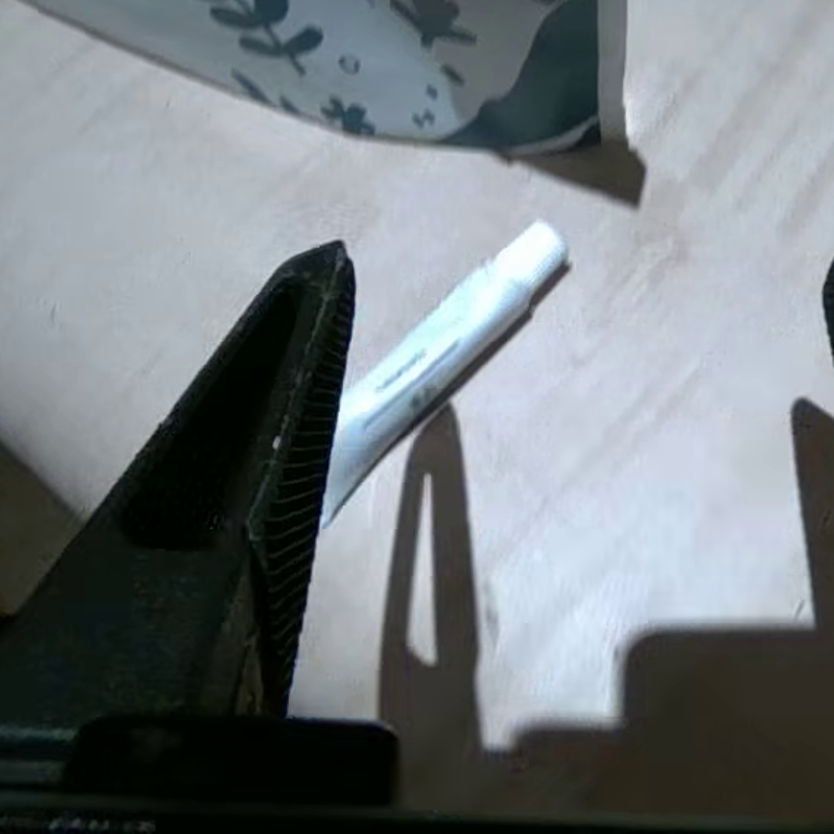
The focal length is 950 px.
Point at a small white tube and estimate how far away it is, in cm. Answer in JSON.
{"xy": [436, 358], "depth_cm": 17.6}
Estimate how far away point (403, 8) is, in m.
0.17
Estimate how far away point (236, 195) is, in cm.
20.6
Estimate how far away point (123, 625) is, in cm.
6.6
